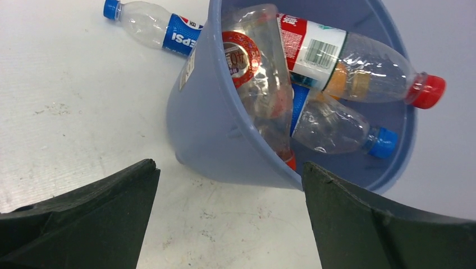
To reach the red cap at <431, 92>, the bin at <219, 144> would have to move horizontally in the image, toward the right.
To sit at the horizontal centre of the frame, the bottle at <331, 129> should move left.
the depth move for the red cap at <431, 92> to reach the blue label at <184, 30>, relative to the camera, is farther
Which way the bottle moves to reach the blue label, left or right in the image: left.
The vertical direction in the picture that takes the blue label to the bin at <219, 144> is down.
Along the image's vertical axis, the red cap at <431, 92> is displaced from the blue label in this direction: down.
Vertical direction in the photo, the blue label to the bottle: down.
